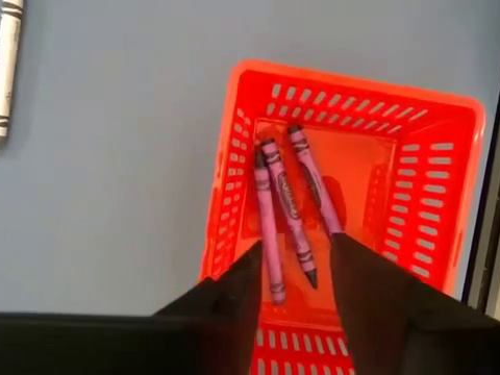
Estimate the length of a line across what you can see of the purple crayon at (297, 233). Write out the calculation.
Actual span ≈ 9.2 cm
Edges: (267, 140), (316, 288)
Apparent span = √((316 - 267)² + (288 - 140)²) = 156 px
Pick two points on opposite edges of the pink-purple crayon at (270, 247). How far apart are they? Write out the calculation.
Actual span ≈ 9.2 cm
Edges: (257, 150), (279, 304)
Apparent span = √((279 - 257)² + (304 - 150)²) = 156 px
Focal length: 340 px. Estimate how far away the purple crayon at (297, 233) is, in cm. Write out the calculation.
Depth = focal length × actual span / apparent span = 340 × 9.2 / 156 = 20.1 cm
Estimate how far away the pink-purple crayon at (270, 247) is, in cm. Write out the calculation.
Depth = focal length × actual span / apparent span = 340 × 9.2 / 156 = 20.1 cm
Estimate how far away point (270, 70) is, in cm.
14.1
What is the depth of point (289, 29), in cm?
19.8
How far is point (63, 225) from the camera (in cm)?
19.9
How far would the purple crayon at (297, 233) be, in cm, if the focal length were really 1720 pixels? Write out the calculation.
Depth = focal length × actual span / apparent span = 1720 × 9.2 / 156 = 101.4 cm
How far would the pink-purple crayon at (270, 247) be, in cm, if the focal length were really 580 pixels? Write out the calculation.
Depth = focal length × actual span / apparent span = 580 × 9.2 / 156 = 34.2 cm
